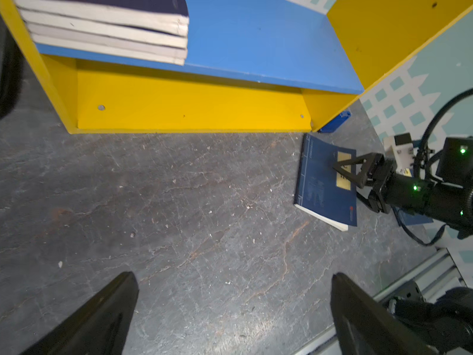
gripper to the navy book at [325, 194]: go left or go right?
right
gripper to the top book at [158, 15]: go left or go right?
left
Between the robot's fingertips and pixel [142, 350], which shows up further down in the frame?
pixel [142, 350]
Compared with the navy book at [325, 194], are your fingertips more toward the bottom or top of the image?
bottom
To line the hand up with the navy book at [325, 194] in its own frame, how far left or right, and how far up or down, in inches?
right by 8.2 / down by 5.8
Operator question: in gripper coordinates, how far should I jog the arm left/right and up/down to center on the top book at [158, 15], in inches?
left by 2.5 / up by 4.9
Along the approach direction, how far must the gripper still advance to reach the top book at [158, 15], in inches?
6.0
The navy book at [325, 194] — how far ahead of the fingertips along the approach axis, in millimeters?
303
